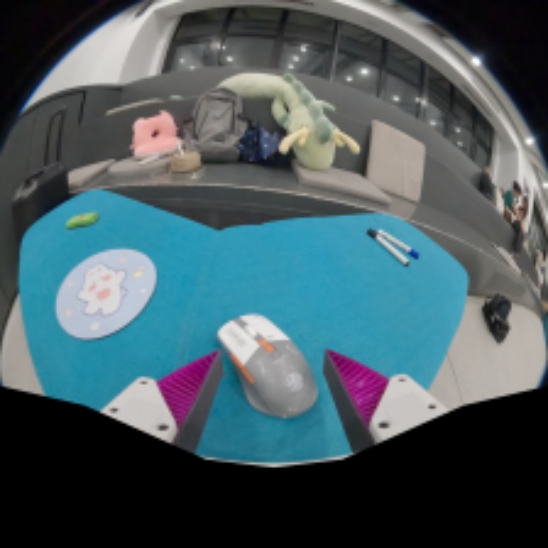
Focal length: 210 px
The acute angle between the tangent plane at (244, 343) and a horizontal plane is 20°.
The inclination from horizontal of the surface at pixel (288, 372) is 10°.
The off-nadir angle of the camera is 52°.
